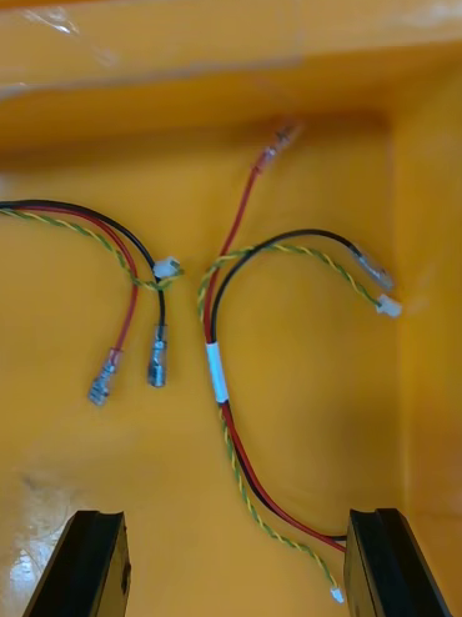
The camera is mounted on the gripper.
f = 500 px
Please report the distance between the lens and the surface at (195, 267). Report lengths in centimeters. Approximately 17.5 centimeters
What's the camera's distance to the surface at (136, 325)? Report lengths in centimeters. Approximately 17.9 centimeters
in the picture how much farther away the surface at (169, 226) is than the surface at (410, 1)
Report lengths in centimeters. Approximately 7.3 centimeters
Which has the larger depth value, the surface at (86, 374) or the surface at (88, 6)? The surface at (86, 374)
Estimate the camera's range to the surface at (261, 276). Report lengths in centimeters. Approximately 17.7 centimeters
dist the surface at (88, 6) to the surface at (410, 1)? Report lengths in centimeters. Approximately 6.6 centimeters
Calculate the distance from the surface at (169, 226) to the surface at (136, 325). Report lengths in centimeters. Approximately 3.8 centimeters
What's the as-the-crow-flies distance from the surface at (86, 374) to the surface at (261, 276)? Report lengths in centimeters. Approximately 7.4 centimeters
